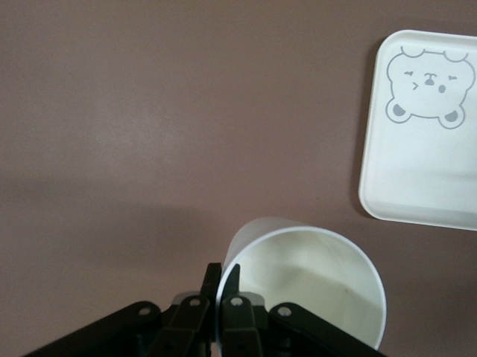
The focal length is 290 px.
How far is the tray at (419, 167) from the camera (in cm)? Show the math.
True size ≈ 22.0 cm
Edge pixels: (416, 222), (435, 33)
Apparent size = √((435 - 416)² + (222 - 33)²) = 190 px
Depth = focal length · true size / apparent size = 290 · 22.0 / 190 = 33.6 cm
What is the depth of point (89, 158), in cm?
35.7
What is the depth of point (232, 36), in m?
0.346
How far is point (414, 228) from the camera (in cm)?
34.9
